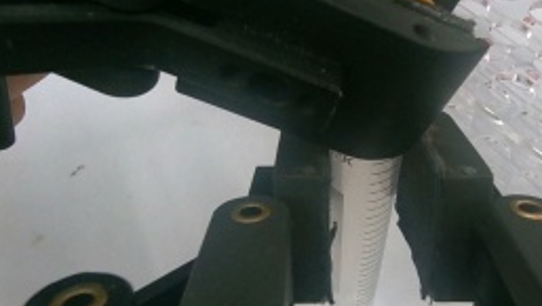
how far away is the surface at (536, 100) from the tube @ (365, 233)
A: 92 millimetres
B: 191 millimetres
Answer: A
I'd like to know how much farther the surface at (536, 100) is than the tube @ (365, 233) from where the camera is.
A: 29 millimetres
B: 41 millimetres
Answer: B
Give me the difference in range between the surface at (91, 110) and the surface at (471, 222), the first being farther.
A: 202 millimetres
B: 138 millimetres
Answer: A
